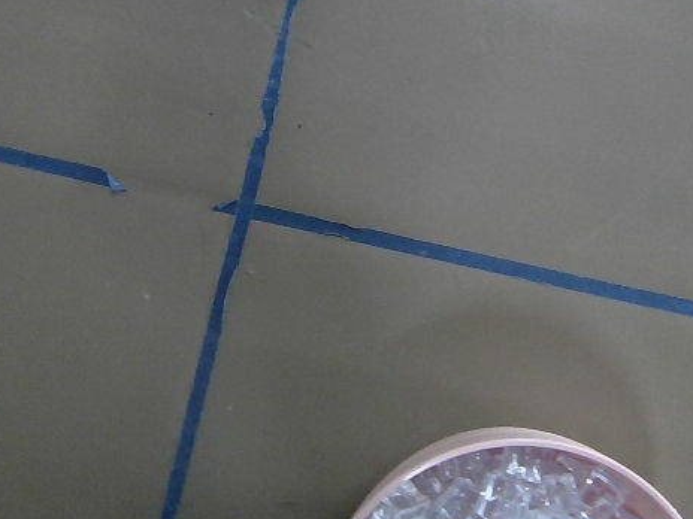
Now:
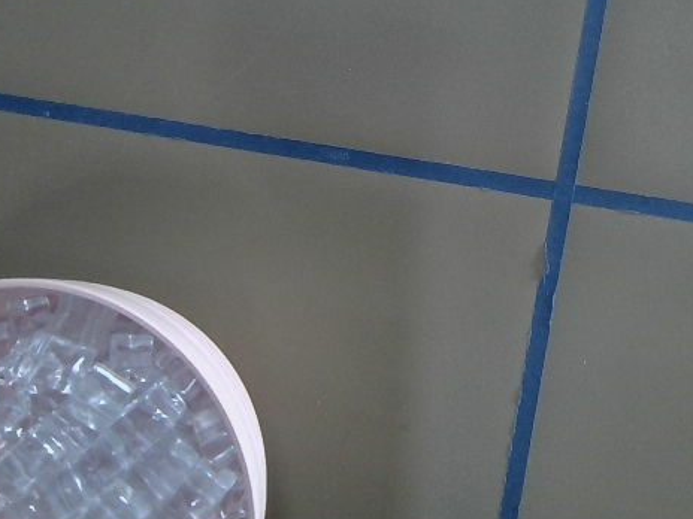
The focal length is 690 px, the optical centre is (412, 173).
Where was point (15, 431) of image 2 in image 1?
out of view
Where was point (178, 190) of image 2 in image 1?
[541, 329]
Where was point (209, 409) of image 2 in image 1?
out of view
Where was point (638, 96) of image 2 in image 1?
out of view
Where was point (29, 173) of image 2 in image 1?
[402, 306]
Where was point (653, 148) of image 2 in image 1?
out of view
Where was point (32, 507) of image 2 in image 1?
out of view
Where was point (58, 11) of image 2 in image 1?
[440, 161]
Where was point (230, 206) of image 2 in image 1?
[587, 346]
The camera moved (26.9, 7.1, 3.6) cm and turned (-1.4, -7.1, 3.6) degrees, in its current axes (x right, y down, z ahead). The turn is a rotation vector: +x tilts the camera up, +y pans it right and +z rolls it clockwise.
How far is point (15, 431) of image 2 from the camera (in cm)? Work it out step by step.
Same point in image 1: out of view, so can't triangulate
Depth ≈ 32.9 cm
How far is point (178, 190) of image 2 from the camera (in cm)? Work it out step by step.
Same point in image 1: (541, 329)
Lens distortion: small
Corrected for the turn = (541, 329) rotated by (1.4, 7.1, -3.6) degrees = (641, 305)
Shift in x = 641 − 178 = 463 px
Pixels from centre = 641 − 412 = 229 px
Depth = (focal length × move right − pixels from centre × move ahead) ÷ shift = (690 × 26.9 − 229 × 3.6) ÷ 463 = (18561 − 824.4) ÷ 463 = 17736.6 ÷ 463 = 38.3 cm
